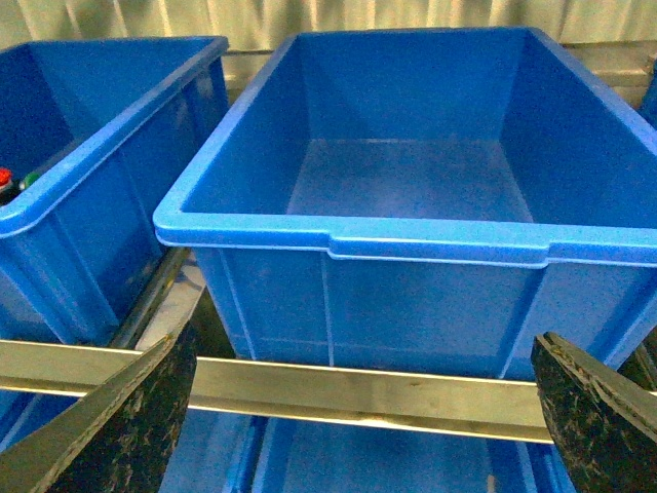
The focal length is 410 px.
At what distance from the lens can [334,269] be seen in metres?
0.262

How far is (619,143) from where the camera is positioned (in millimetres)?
339

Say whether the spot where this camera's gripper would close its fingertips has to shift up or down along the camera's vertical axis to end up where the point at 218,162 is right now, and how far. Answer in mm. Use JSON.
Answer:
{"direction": "up", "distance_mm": 93}

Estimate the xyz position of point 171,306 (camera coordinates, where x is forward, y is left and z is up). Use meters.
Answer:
(0.406, 0.155, -0.055)

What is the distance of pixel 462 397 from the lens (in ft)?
1.063

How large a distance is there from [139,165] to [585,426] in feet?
1.451

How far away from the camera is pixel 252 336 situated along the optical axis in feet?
1.104

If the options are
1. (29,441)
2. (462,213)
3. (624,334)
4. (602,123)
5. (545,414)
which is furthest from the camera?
(462,213)

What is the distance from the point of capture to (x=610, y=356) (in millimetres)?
286

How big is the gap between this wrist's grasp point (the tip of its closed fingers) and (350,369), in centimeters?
23.9

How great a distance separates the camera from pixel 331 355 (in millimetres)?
340

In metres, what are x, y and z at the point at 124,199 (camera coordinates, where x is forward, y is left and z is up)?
(0.404, 0.202, 0.051)

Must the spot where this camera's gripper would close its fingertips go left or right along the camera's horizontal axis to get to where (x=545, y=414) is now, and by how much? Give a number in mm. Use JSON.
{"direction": "right", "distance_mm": 43}

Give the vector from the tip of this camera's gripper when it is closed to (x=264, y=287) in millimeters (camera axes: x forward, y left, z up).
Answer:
(188, 53, -3)

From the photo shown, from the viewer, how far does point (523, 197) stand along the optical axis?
549 mm

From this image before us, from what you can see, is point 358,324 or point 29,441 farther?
point 358,324

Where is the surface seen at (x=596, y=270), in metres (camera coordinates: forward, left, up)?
(0.241, -0.160, -0.012)

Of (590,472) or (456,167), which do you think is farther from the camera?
(456,167)

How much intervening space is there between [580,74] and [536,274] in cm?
29.9

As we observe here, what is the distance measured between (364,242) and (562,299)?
0.137m

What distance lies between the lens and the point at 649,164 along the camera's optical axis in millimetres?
297

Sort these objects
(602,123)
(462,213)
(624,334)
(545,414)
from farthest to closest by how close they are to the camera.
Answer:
(462,213), (602,123), (624,334), (545,414)

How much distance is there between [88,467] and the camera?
0.063 m

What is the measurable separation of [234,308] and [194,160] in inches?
4.62

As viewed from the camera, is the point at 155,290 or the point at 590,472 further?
the point at 155,290

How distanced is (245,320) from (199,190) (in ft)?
0.346

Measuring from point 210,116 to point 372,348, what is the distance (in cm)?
44.2
